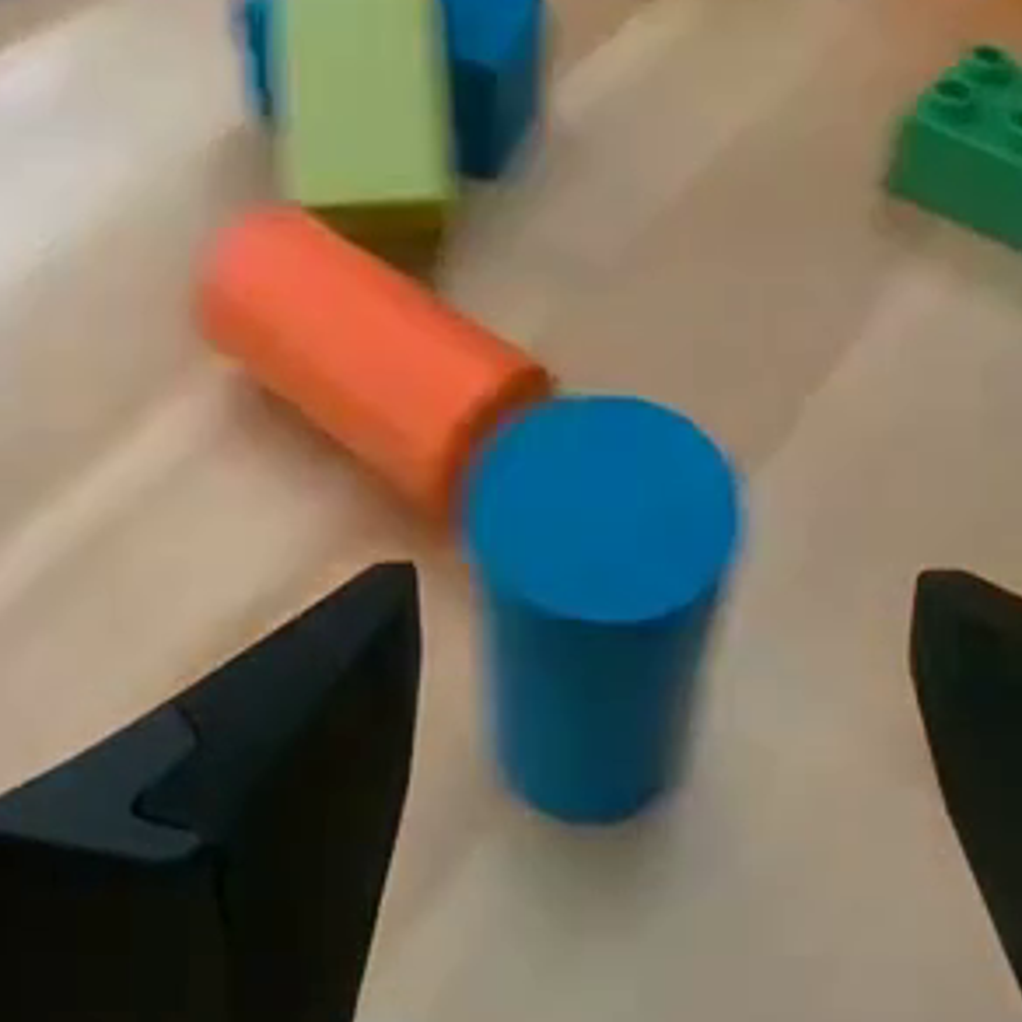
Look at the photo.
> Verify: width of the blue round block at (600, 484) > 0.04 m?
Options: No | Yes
No
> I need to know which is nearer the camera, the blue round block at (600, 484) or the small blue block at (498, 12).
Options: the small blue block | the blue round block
the blue round block
